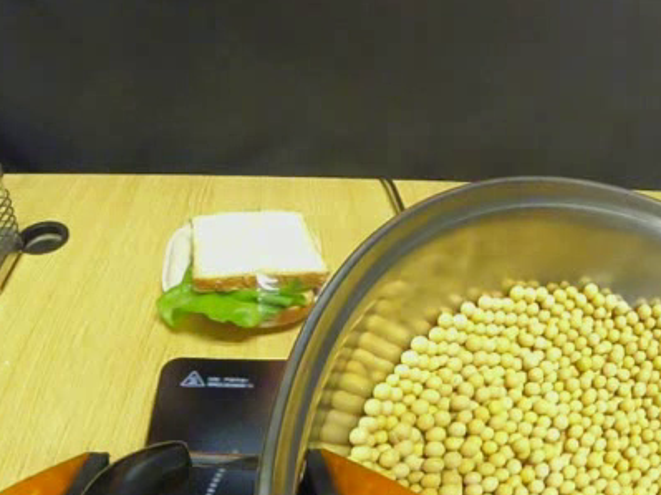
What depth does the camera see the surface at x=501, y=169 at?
~65.3 centimetres.
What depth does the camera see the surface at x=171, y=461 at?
~11.7 centimetres.
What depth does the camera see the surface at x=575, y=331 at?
~22.0 centimetres.
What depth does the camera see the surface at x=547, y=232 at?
~22.2 centimetres.
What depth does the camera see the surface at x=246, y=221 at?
~47.0 centimetres.
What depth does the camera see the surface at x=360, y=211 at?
~59.2 centimetres.
